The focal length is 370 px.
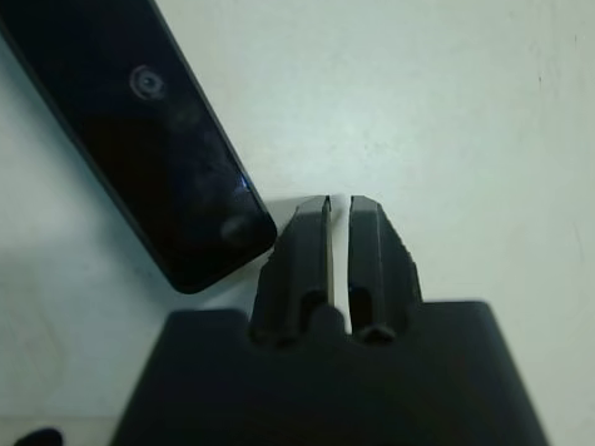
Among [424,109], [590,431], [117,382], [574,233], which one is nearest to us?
[117,382]

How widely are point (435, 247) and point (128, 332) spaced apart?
10.3 cm

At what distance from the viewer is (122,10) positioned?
0.253 feet

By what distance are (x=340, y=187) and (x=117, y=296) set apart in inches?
2.69

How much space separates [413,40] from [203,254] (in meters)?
0.094

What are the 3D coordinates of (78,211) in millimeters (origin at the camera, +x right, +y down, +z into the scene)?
(-51, -3, 93)

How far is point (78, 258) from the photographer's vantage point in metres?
0.095

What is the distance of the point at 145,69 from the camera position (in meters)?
0.080

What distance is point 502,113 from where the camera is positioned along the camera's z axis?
137 millimetres

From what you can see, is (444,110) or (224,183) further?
(444,110)

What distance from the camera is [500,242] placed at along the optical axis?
14.9cm

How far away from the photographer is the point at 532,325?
16.5 cm

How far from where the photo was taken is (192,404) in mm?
52

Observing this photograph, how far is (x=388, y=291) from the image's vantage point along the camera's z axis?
0.240 ft

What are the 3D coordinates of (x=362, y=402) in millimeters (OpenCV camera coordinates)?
(9, 24, 49)

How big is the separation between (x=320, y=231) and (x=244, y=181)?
2.2cm

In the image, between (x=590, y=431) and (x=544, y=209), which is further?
(x=590, y=431)

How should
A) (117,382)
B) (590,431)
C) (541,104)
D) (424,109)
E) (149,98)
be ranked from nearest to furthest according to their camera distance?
(149,98), (117,382), (424,109), (541,104), (590,431)

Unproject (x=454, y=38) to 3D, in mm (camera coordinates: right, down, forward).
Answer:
(54, -64, 124)

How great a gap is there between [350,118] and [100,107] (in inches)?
2.63

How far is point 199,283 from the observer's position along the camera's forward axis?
9.1cm

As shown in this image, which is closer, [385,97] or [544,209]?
[385,97]
